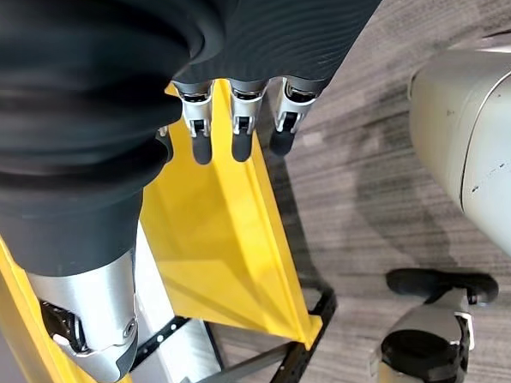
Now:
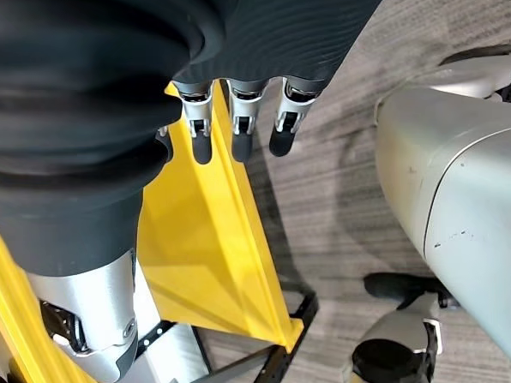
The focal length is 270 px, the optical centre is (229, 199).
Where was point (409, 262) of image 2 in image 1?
[435, 257]
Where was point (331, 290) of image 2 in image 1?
[350, 286]
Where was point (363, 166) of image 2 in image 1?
[386, 157]
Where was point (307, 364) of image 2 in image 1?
[324, 364]
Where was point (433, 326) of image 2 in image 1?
[465, 320]
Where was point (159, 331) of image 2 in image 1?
[173, 326]
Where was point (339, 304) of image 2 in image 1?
[359, 302]
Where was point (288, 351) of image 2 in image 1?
[307, 348]
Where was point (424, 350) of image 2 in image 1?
[458, 342]
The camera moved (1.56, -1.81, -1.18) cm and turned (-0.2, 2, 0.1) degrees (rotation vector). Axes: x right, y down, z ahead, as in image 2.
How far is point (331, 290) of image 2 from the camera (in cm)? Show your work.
Same point in image 1: (350, 286)
Lens distortion: small
With the camera's turn undone = (350, 286) rotated by (0.2, -2, -0.1) degrees = (339, 283)
Shift in x = 339 - 331 = 8 px, too small to triangulate
Depth by eye ≈ 65.3 cm
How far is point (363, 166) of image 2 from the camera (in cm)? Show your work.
Same point in image 1: (386, 157)
Lens distortion: small
With the camera's turn undone = (386, 157) rotated by (0.2, -2, -0.1) degrees = (374, 157)
Shift in x = 374 - 363 = 11 px
Pixels from centre = 374 - 229 = 145 px
Depth = (focal length · move right - pixels from centre · move ahead) / shift = (270 · 1.56 - 145 · (-1.18)) / 11 = (421.2 - (-171.1)) / 11 = 592.3 / 11 = 53.8 cm
